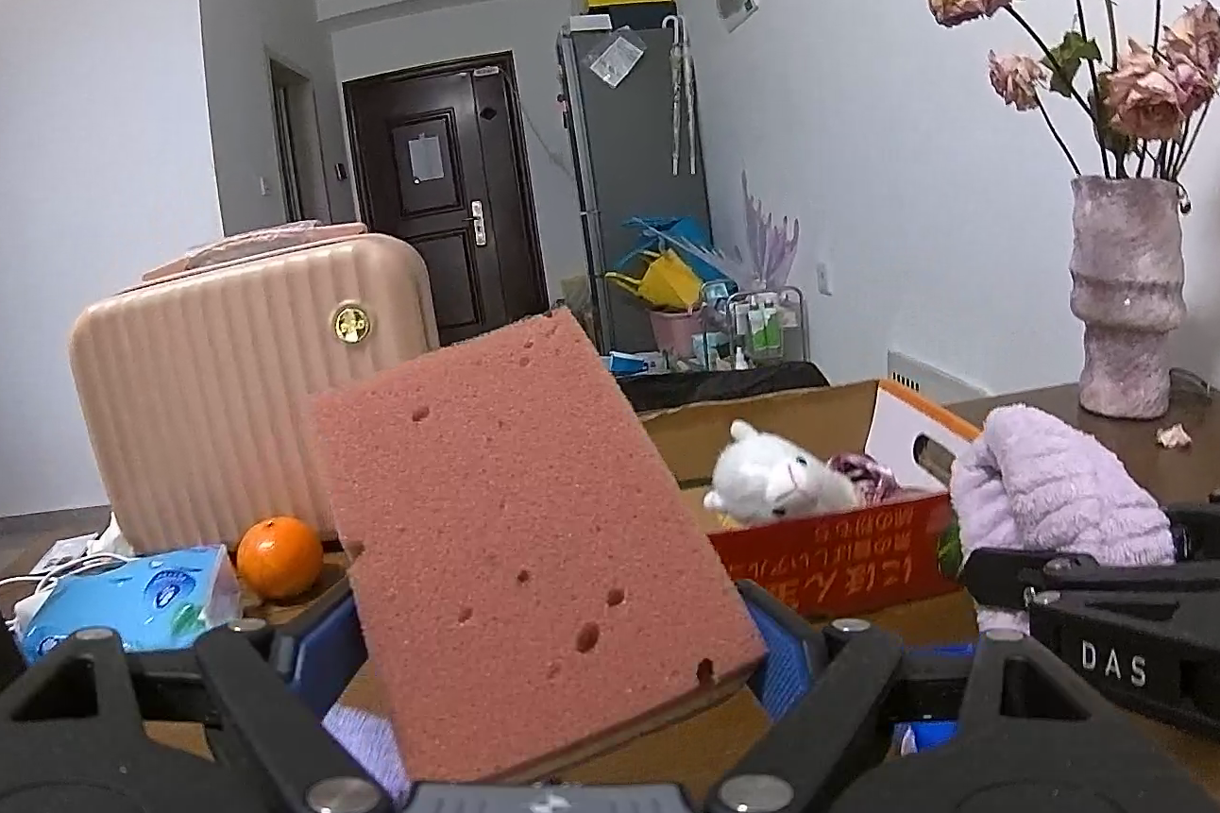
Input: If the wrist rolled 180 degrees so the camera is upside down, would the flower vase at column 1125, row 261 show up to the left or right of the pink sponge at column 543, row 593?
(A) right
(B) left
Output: B
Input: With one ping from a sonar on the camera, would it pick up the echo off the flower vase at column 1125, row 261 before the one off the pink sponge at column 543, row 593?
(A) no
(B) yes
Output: A
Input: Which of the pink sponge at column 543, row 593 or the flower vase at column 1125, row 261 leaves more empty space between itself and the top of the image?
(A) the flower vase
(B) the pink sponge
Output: B
